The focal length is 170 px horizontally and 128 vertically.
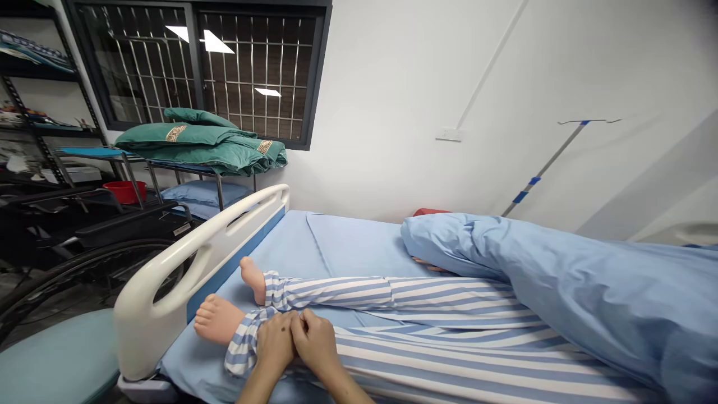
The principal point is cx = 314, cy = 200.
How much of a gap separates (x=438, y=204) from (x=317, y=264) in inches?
47.70

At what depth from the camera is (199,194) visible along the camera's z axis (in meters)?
1.327

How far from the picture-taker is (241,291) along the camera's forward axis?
51.4 cm

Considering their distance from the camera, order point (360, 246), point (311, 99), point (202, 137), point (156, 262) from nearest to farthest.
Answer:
point (156, 262) → point (360, 246) → point (202, 137) → point (311, 99)

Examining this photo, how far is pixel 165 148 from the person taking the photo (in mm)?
1074

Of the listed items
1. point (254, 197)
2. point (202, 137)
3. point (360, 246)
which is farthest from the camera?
point (202, 137)

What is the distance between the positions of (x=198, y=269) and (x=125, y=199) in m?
1.759

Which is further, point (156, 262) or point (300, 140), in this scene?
point (300, 140)

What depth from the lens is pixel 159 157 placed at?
114.2 centimetres

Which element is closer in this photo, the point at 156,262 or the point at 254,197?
the point at 156,262

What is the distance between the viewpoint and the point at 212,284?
1.521 ft

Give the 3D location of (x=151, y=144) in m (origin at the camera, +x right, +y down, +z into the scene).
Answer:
(-1.007, -0.460, 1.072)

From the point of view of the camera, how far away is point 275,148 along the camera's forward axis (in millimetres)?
1167

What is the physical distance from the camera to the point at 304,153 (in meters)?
1.374

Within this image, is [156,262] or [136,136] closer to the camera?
[156,262]

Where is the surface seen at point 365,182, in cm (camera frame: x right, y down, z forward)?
(37.7, -18.9, 128.8)

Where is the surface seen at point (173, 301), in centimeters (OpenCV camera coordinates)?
(-28.7, 27.0, 35.4)

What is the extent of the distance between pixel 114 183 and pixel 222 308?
7.410 feet

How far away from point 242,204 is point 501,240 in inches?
30.31

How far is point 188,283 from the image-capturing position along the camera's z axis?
0.393m

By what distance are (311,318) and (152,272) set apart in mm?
306

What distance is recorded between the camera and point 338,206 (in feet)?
4.545

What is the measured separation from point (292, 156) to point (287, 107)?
1077 millimetres
